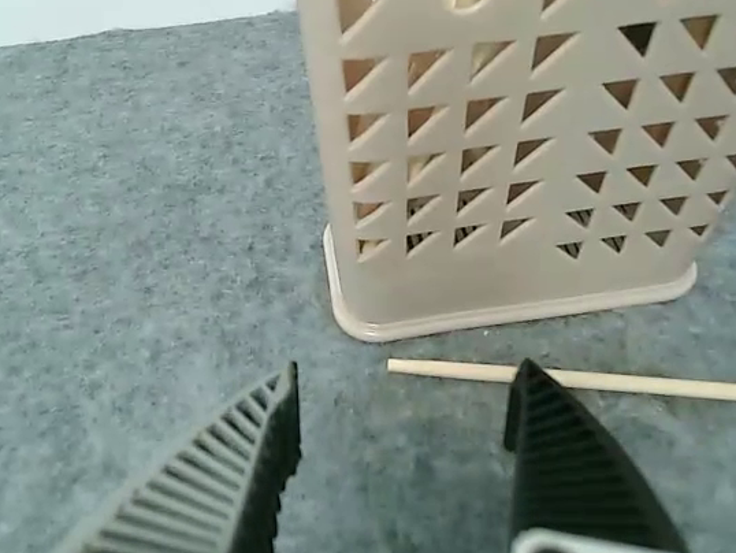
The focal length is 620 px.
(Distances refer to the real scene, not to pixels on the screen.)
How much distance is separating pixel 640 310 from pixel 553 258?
0.044m

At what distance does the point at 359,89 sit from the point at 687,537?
0.150 meters

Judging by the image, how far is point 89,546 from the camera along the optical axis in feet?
0.257

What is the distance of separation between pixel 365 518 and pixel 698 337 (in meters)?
0.124

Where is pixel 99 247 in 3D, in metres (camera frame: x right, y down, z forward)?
(-0.112, -0.012, 0.257)

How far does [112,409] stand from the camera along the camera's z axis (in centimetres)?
21.3

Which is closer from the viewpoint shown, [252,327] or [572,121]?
[572,121]

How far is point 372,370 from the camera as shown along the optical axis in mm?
212

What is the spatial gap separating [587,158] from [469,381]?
0.081 meters

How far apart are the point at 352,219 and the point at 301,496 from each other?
0.086 meters

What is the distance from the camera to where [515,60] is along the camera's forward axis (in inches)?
5.59

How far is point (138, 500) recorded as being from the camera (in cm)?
8.7

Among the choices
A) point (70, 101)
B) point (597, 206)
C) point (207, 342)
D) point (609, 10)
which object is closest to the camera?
point (609, 10)

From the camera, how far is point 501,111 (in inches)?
5.96

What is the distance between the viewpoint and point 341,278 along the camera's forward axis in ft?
0.664

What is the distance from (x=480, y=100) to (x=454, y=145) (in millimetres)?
14

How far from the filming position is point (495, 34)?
137 mm

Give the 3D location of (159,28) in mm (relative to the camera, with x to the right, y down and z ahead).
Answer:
(-118, -140, 348)

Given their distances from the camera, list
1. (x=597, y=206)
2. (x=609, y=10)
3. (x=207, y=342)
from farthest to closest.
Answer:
(x=207, y=342)
(x=597, y=206)
(x=609, y=10)

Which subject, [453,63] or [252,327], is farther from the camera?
[252,327]

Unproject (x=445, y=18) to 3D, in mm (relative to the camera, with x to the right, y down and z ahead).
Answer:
(17, -55, 133)

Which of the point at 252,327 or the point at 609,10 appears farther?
the point at 252,327

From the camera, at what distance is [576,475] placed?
92mm
